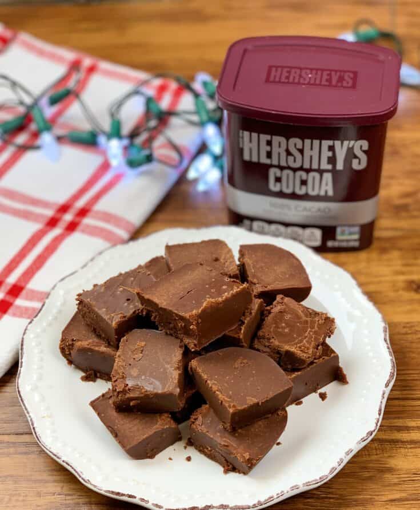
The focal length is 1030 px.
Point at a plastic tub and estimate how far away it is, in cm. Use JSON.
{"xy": [306, 135], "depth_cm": 59.1}
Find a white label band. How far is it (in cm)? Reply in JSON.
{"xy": [300, 209], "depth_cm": 62.6}
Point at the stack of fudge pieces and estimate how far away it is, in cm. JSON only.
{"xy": [203, 349], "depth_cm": 54.4}
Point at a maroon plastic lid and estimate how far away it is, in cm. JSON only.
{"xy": [310, 80], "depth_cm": 59.2}
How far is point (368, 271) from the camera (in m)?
0.64
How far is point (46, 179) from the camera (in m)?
0.71
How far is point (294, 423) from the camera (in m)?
0.53
